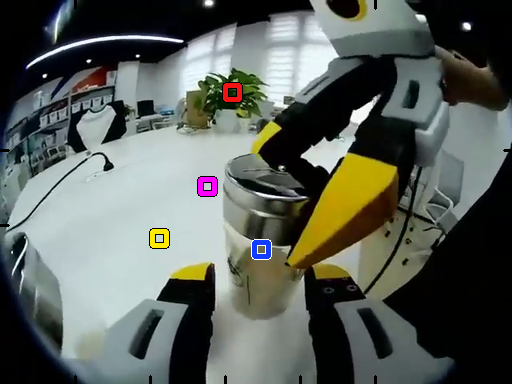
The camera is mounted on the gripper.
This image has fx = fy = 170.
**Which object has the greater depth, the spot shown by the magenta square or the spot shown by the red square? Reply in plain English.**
Between the spot shown by the magenta square and the spot shown by the red square, the one lying at greater depth is the spot shown by the red square.

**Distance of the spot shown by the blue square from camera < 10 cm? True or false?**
True.

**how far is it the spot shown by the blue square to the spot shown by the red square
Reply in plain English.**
As the crow flies, the spot shown by the blue square to the spot shown by the red square is 85.3 cm.

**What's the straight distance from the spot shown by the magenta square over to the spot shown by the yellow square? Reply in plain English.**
The direct distance between the spot shown by the magenta square and the spot shown by the yellow square works out to 15.2 cm.

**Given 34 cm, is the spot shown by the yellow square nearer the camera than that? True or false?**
True.

